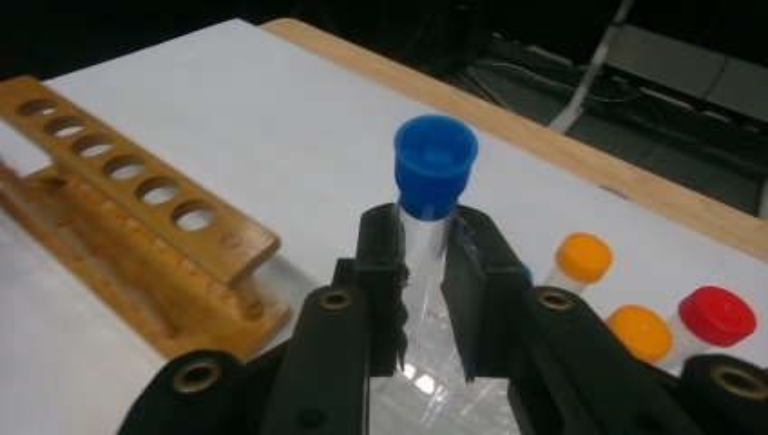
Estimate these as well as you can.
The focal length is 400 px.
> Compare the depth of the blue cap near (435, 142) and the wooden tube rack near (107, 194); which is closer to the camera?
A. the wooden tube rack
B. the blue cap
B
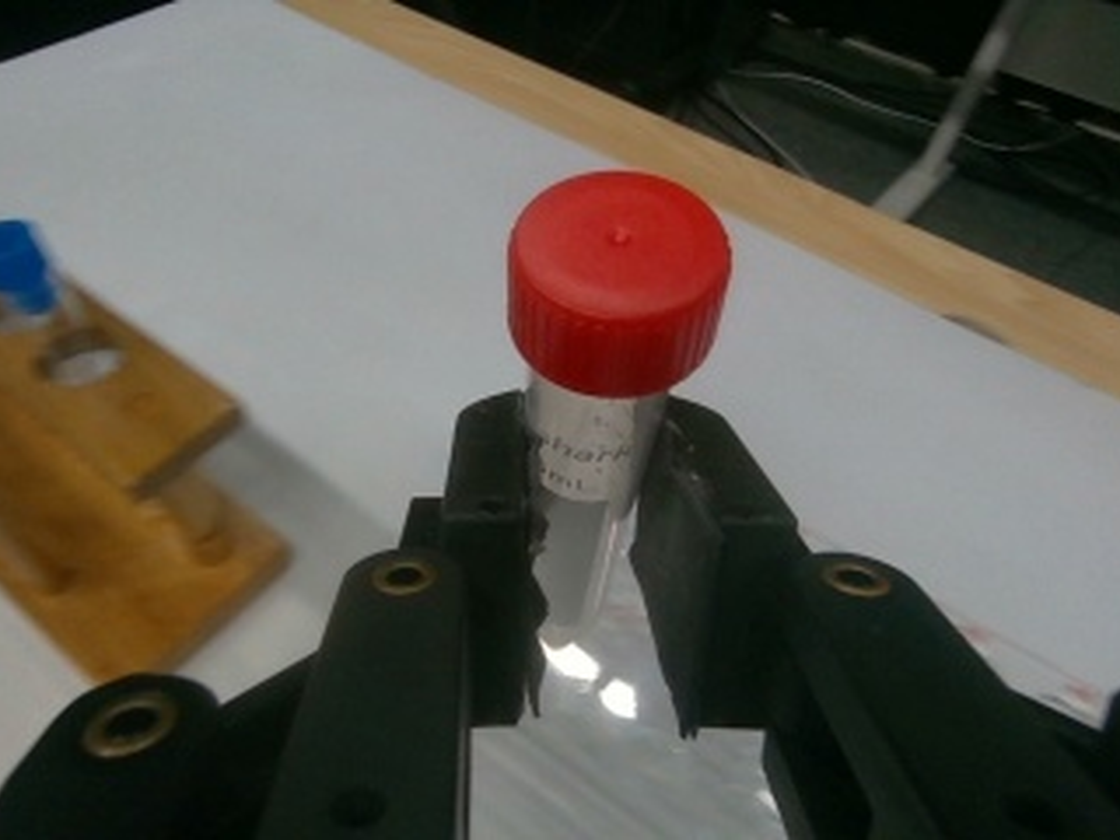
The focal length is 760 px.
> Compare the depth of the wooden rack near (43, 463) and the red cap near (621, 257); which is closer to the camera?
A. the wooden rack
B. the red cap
B
